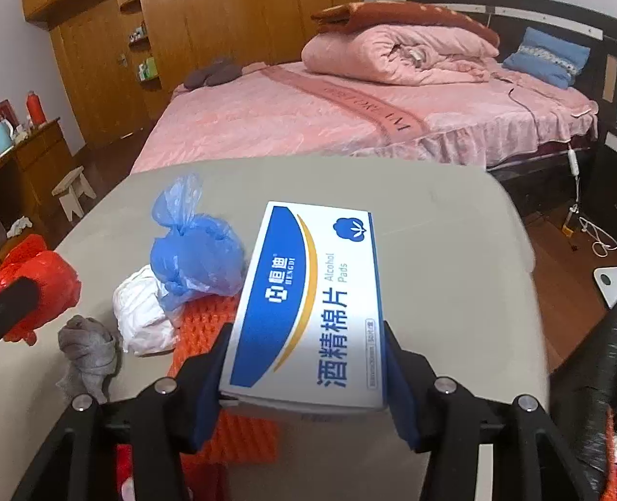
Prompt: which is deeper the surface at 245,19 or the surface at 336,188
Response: The surface at 245,19.

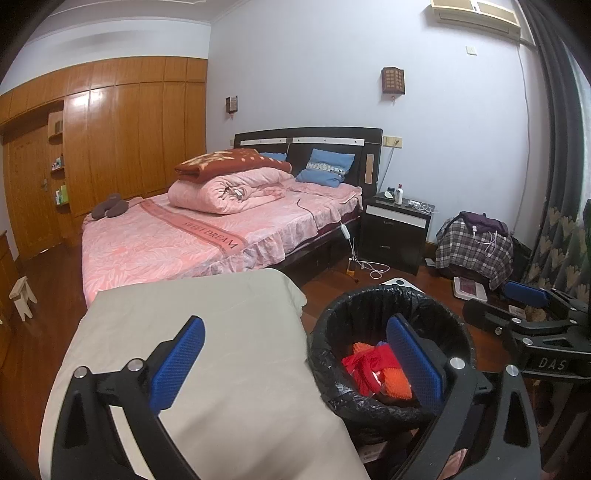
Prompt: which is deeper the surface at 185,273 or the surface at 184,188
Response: The surface at 184,188.

